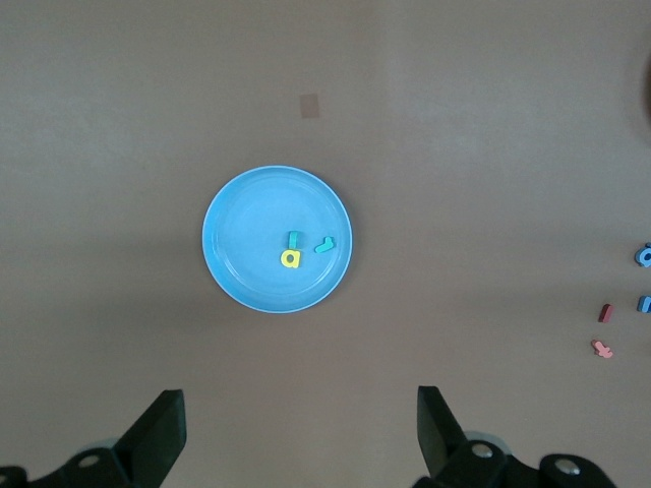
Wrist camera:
(1) I'm curious how wide the blue plate at pixel (270, 202) is.
(A) 4.4 inches
(B) 7.8 inches
(C) 13.8 inches
Solution: (B)
(2) Please tell me the depth of the blue plate at pixel (270, 202) as seen from the camera.
(A) 71.0 inches
(B) 38.5 inches
(C) 20.8 inches
(D) 131.1 inches
Solution: (C)
